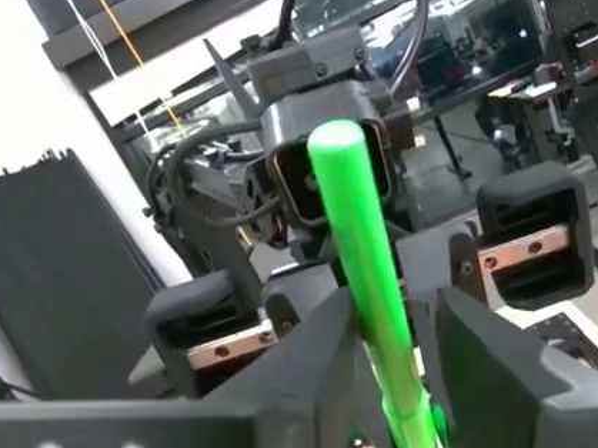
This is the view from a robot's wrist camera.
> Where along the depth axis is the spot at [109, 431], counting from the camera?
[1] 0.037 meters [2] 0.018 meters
1
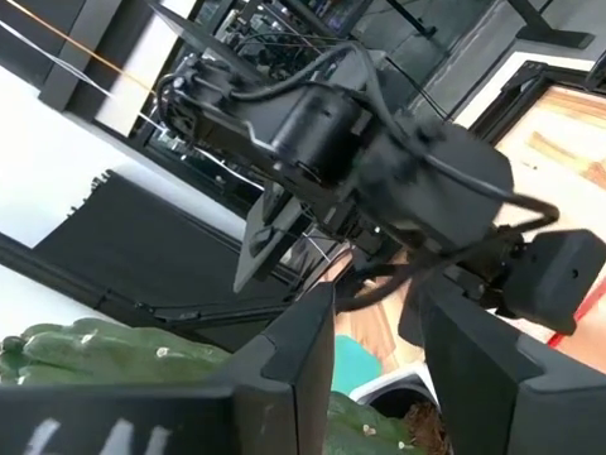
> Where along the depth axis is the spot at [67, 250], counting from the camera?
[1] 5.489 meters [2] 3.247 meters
2
